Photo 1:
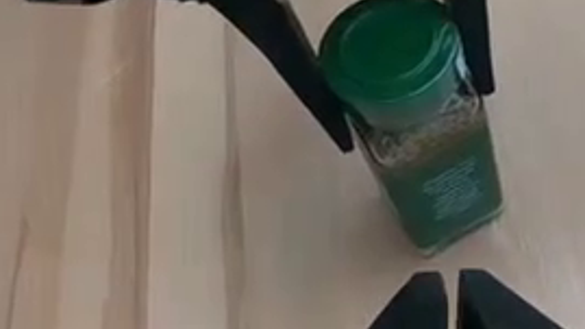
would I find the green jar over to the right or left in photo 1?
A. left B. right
B
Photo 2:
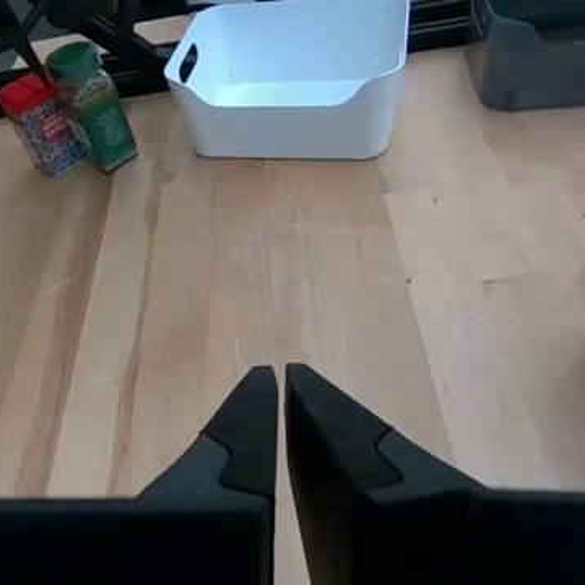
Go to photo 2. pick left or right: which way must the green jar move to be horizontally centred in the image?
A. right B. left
A
